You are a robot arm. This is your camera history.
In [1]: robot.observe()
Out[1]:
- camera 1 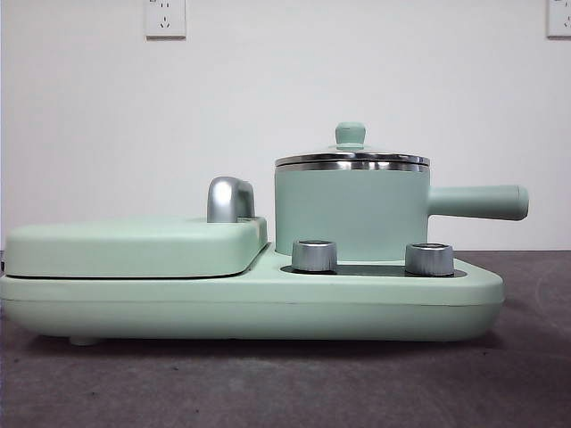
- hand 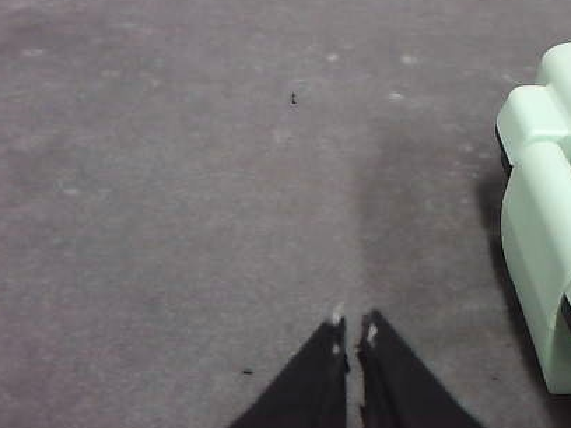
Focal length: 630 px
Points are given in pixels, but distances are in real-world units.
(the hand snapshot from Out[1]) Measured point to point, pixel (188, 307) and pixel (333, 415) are 8 in apart.
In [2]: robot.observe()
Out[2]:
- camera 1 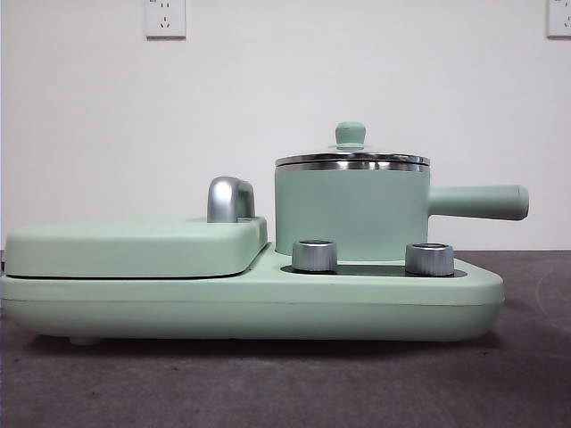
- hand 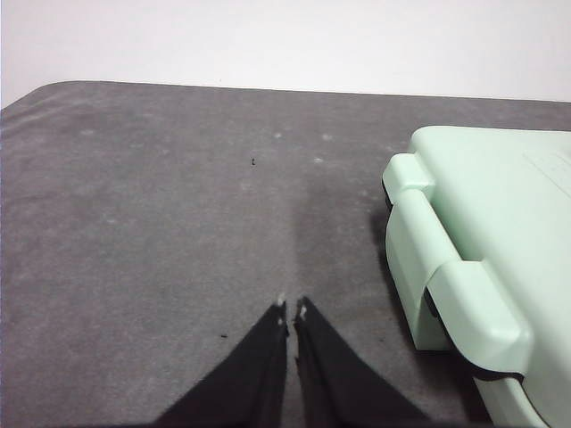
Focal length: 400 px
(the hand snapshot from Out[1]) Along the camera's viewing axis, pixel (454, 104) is 18 in out.
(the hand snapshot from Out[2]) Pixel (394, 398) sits 3 in from the camera.
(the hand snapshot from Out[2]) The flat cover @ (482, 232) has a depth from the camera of 9 in.
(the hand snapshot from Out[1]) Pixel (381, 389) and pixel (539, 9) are 25 in apart.
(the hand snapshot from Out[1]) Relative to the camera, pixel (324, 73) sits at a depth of 19 in.
